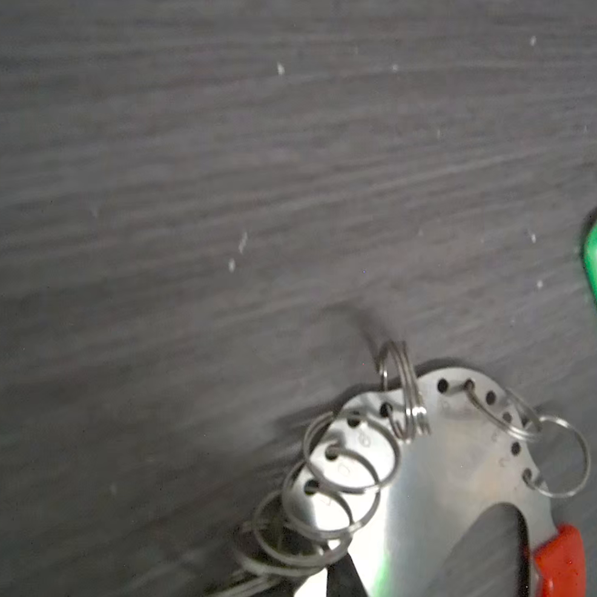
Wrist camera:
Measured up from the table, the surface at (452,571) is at 0.000 m.
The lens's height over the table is 0.094 m.
